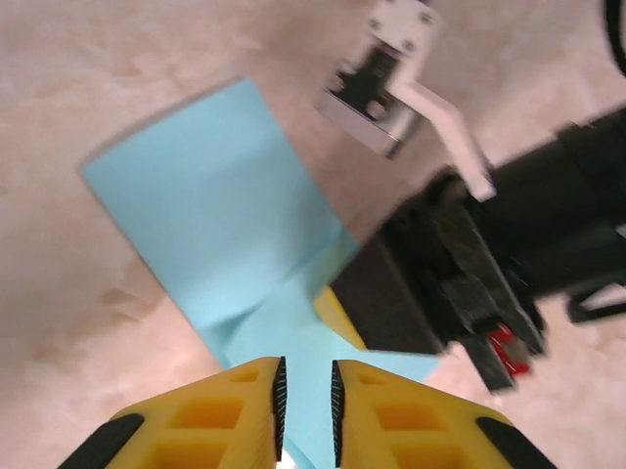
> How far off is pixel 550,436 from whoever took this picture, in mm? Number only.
243
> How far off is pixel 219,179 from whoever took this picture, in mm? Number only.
204
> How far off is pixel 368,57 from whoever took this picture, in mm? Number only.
139
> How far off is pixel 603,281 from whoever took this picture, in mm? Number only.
129
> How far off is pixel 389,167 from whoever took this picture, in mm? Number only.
236
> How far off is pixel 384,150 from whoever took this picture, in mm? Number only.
148
